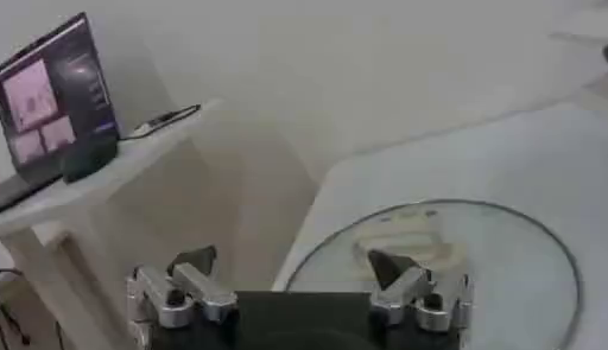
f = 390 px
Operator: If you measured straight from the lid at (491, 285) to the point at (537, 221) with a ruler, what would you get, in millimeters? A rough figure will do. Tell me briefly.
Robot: It's about 93 millimeters.
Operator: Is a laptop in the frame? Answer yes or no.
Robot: Yes
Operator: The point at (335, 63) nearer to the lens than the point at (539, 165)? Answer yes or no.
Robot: No
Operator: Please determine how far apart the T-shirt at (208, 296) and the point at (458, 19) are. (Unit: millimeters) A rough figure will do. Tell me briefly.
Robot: I can't find the T-shirt in this picture.
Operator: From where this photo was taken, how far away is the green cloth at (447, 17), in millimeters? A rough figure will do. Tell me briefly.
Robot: I can't find the green cloth in this picture.
